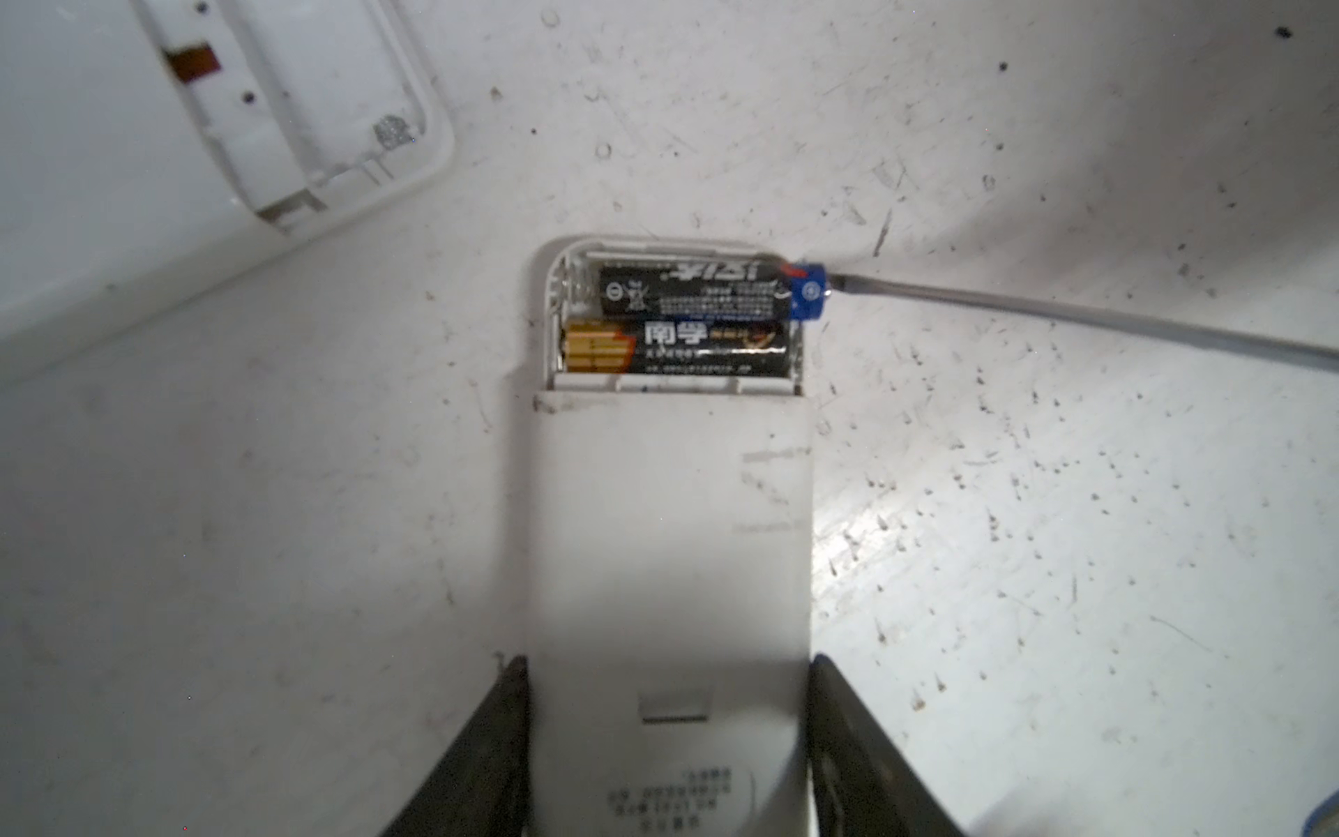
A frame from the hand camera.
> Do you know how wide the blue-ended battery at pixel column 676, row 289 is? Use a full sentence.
A grasp on the blue-ended battery at pixel column 676, row 289 requires a jaw opening of about 1.2 cm.
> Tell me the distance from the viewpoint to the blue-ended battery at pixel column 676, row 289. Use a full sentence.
The distance between the lens and the blue-ended battery at pixel column 676, row 289 is 9.2 cm.
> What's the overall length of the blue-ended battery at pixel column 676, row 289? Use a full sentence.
Along its longest axis, the blue-ended battery at pixel column 676, row 289 measures 4.5 cm.
